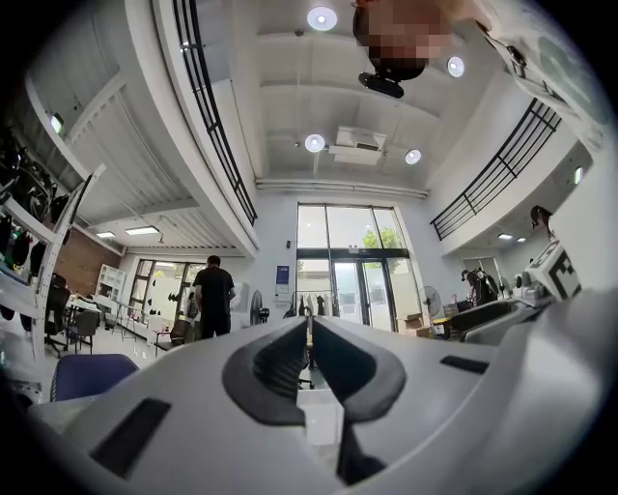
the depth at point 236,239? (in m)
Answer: about 2.650 m
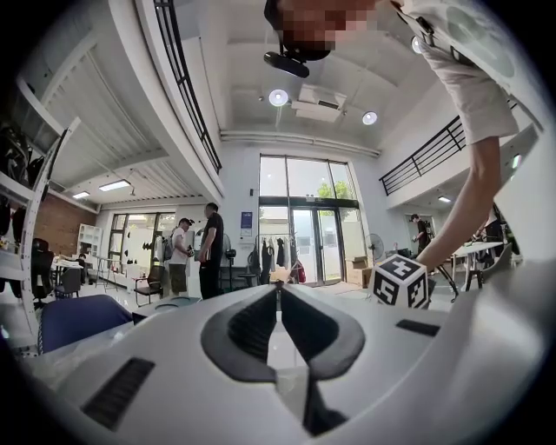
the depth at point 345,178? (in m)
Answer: about 4.462 m
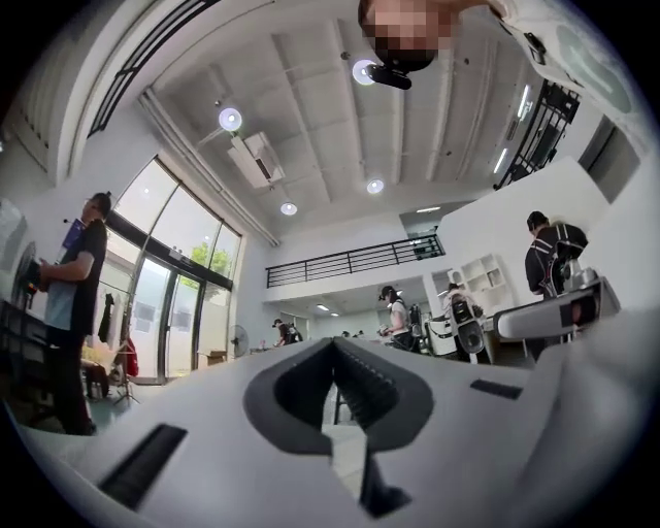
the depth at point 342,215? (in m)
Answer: about 5.661 m
